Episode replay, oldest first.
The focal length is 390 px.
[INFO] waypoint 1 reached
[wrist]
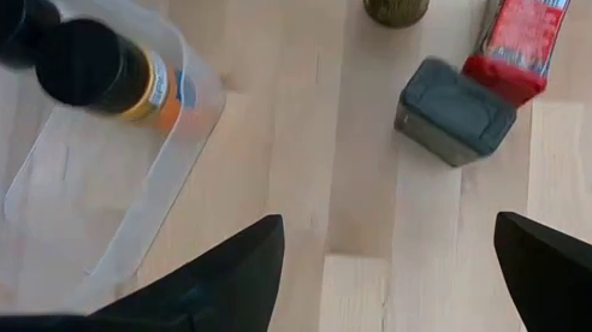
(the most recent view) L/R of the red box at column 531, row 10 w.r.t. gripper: right
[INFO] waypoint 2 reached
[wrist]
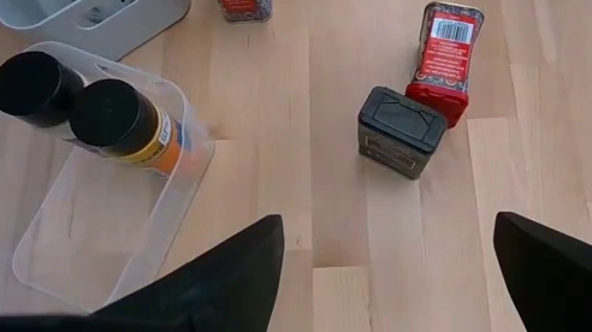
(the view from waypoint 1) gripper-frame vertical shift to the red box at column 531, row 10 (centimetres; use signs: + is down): -6.1
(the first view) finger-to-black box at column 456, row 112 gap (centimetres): 11.6
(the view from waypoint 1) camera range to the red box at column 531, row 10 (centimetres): 22.0
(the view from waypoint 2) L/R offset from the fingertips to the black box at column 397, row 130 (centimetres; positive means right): 2.1
